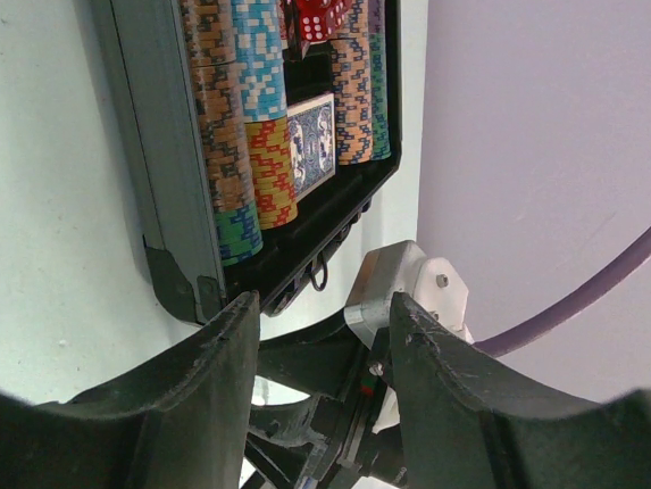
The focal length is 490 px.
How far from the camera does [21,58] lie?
17.9 centimetres

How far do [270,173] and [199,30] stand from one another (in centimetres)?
8.6

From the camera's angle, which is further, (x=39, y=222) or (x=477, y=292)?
(x=477, y=292)

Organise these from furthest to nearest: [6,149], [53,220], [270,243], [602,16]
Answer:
[602,16]
[270,243]
[53,220]
[6,149]

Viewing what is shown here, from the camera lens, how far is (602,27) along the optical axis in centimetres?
69.5

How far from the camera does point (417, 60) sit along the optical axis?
735 millimetres

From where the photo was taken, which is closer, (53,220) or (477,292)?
(53,220)

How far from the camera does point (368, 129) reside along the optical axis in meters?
0.41

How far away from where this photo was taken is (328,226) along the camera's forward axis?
348mm

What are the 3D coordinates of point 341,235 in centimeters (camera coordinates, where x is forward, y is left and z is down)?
(36.8, -1.2, -0.7)

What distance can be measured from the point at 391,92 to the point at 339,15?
14.9cm

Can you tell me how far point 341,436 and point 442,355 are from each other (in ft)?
0.45

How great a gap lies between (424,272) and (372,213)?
0.41 meters

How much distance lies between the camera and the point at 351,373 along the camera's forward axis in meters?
0.24

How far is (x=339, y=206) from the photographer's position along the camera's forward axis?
0.38m

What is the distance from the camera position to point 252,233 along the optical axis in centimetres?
25.2

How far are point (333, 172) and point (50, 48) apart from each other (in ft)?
0.79

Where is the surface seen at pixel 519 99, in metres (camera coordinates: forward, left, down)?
(0.761, -0.306, -0.228)

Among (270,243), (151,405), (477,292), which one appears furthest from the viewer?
(477,292)

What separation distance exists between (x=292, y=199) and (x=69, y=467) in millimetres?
247

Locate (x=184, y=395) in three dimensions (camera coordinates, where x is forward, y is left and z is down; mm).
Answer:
(75, 21, 23)

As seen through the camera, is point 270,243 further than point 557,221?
No

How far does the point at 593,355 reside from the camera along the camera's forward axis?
2.637ft
